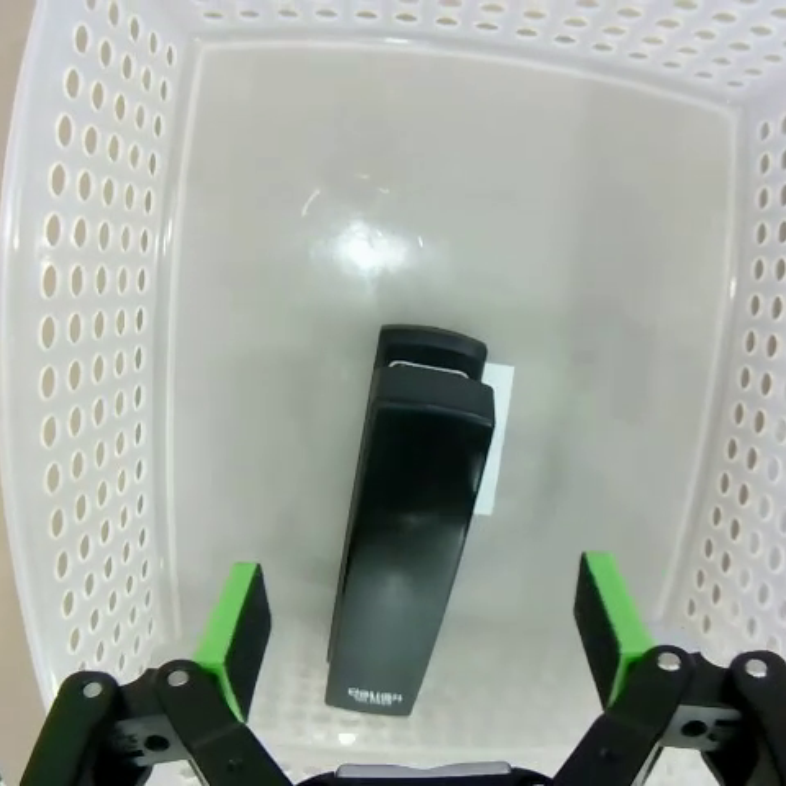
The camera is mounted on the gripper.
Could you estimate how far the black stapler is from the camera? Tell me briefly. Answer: Measured from the camera, the black stapler is 148 mm away.
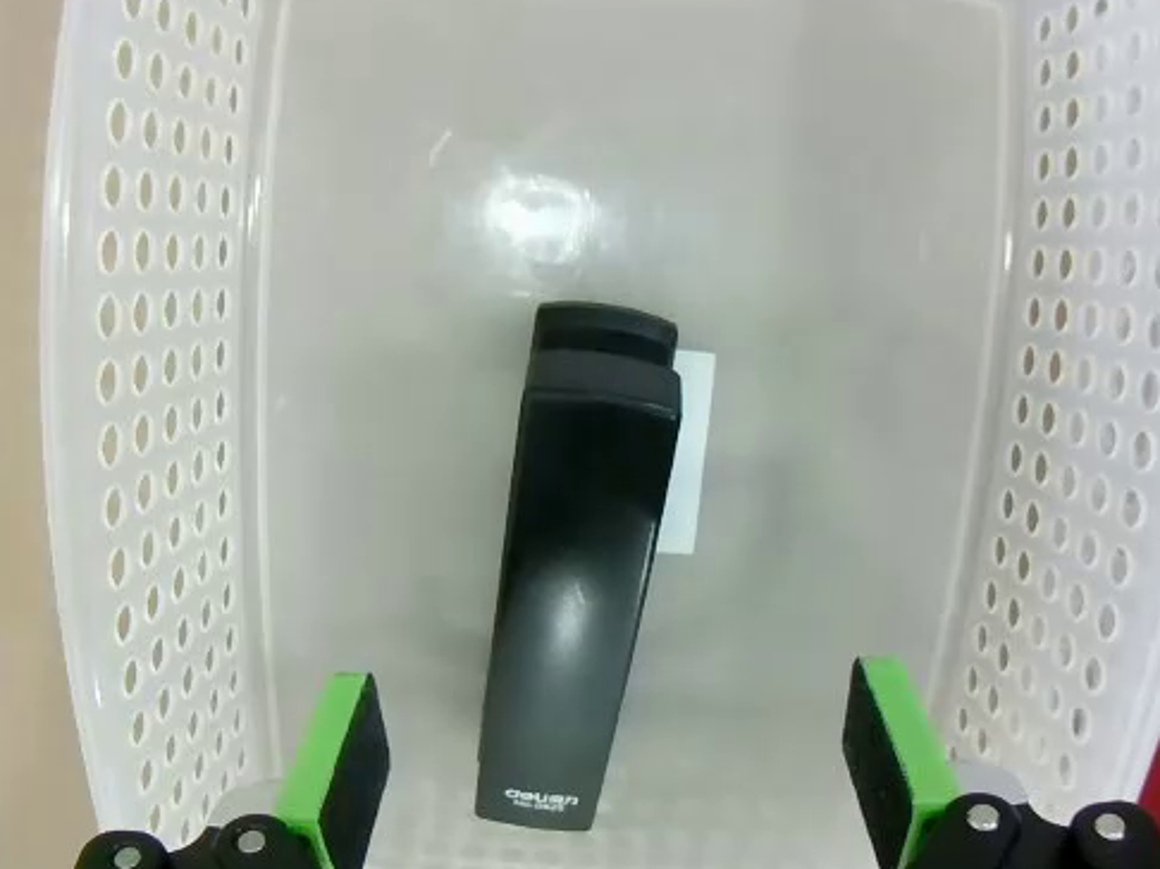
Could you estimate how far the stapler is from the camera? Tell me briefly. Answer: Measured from the camera, the stapler is 165 mm away.
